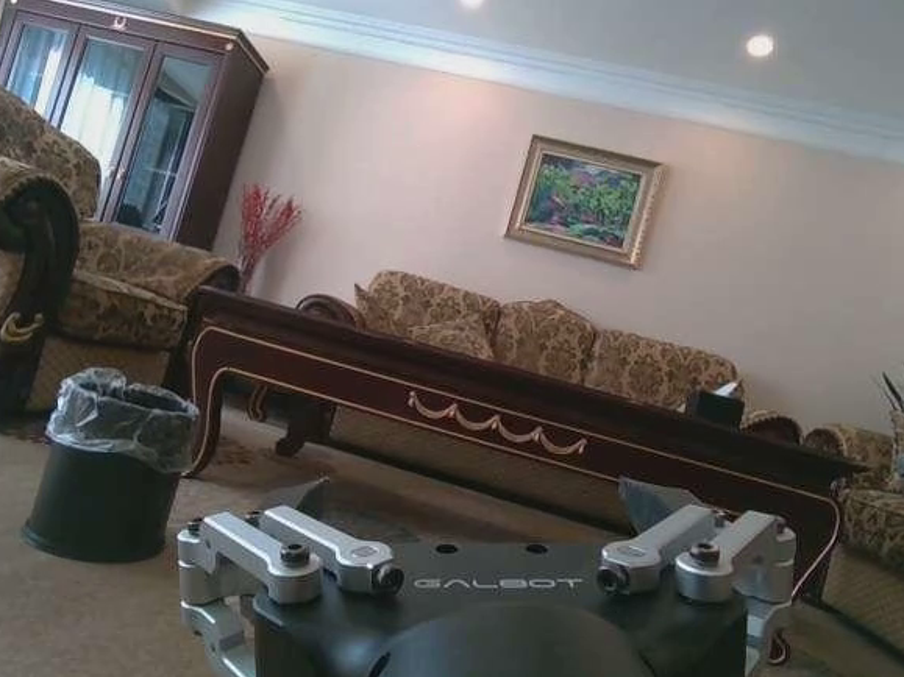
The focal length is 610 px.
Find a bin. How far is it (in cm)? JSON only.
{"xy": [108, 464], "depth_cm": 96.5}
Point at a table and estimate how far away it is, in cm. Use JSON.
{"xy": [486, 411], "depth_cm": 151.1}
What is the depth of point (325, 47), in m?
3.850
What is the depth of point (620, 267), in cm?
351.6
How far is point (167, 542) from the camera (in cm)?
113.5
